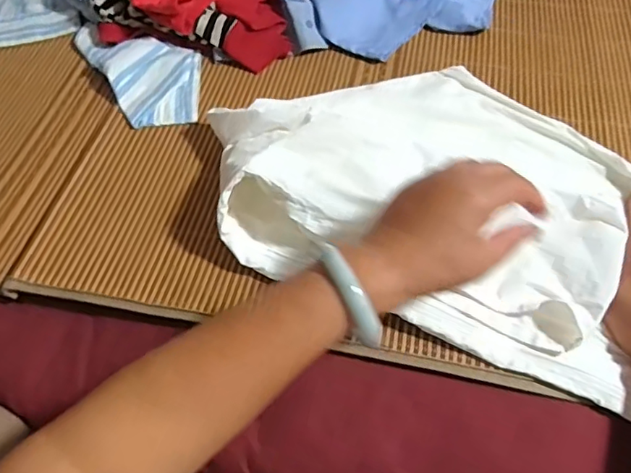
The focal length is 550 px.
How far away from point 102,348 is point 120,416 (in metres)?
0.167

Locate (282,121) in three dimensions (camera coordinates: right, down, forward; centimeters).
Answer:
(-3.1, -11.1, 52.0)

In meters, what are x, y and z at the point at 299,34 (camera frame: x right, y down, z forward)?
(-0.019, -0.241, 0.638)

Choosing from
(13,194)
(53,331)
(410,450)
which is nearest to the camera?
(410,450)

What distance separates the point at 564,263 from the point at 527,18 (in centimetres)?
35.3

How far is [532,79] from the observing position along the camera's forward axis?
634mm

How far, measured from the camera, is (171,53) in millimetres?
643

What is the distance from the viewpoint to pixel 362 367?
45.1 cm

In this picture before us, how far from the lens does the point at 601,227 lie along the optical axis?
494 mm

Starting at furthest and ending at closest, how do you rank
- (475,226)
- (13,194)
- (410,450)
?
(13,194)
(410,450)
(475,226)

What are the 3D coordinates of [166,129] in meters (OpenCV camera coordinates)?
(-0.162, -0.117, 0.592)

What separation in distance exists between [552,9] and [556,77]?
0.110 meters

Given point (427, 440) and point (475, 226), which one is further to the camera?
point (427, 440)

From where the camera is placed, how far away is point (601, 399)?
0.433 meters

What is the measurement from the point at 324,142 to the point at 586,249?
24.5cm

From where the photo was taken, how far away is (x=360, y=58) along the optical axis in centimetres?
63.9

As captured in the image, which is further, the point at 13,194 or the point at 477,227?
the point at 13,194

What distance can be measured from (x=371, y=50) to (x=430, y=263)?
360 millimetres

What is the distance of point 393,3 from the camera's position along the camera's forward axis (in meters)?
0.669

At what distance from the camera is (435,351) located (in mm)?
456

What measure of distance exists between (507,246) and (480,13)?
0.384m

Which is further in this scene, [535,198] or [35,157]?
[35,157]

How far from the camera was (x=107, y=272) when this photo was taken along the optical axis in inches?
19.95
